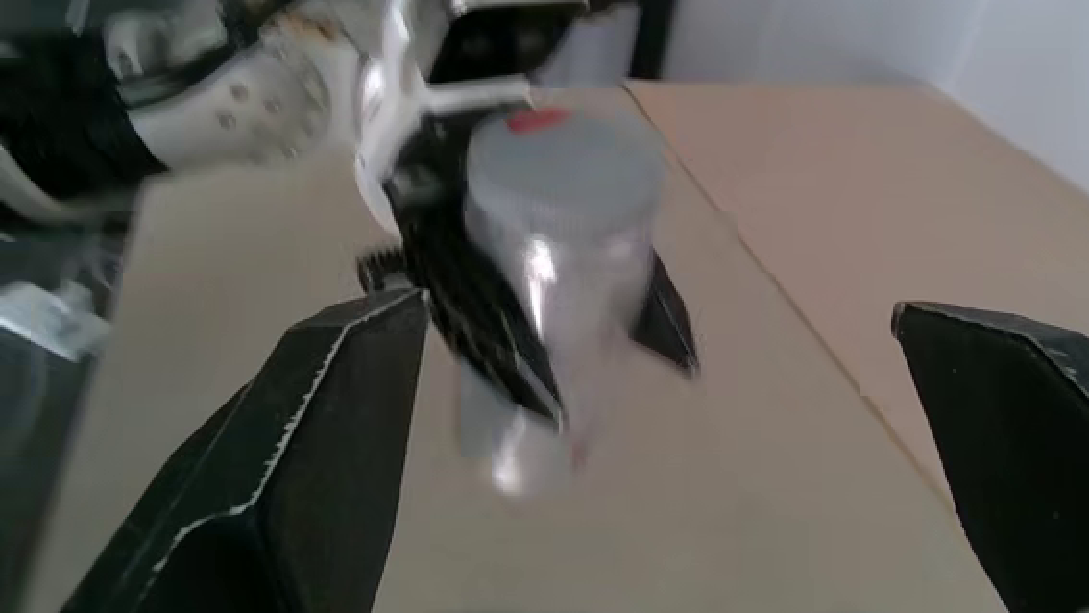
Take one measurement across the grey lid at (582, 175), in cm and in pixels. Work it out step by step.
Real size ≈ 4.7 cm
Opposite edges: (467, 162), (660, 184)
Size in pixels = √((660 − 467)² + (184 − 162)²) = 194 px
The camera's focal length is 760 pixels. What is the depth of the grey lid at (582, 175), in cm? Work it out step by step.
Distance from the camera = focal length × real size ÷ size in pixels = 760 × 4.7 ÷ 194 = 18.4 cm
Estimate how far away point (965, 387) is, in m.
0.088
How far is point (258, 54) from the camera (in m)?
0.286
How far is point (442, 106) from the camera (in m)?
0.204
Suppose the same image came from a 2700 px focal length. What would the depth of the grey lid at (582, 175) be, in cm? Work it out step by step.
Distance from the camera = focal length × real size ÷ size in pixels = 2700 × 4.7 ÷ 194 = 65.4 cm
